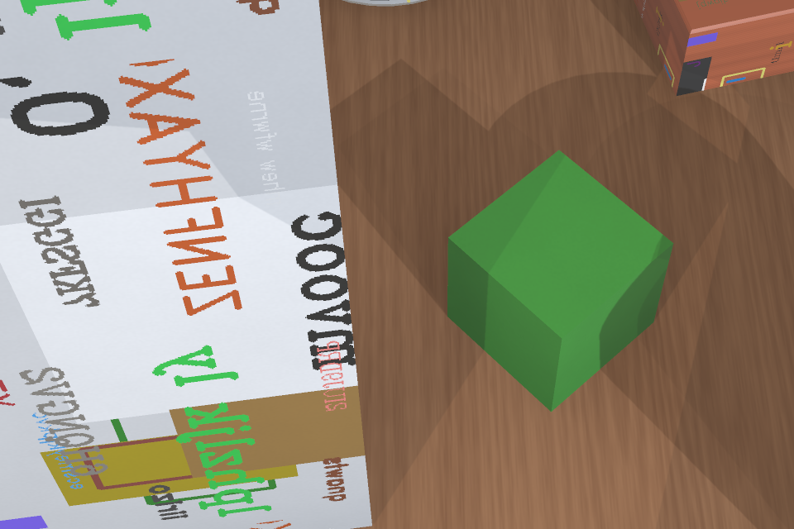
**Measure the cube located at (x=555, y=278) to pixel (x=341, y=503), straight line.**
0.074 m

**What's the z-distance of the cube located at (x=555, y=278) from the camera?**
0.355 m

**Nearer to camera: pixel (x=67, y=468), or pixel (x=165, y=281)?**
pixel (x=165, y=281)

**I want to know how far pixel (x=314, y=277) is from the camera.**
0.262 m

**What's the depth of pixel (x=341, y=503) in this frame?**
0.349 m

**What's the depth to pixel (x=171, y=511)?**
0.340 m

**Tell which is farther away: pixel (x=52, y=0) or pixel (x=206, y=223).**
pixel (x=206, y=223)

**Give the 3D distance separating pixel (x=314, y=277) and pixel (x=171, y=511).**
0.102 m

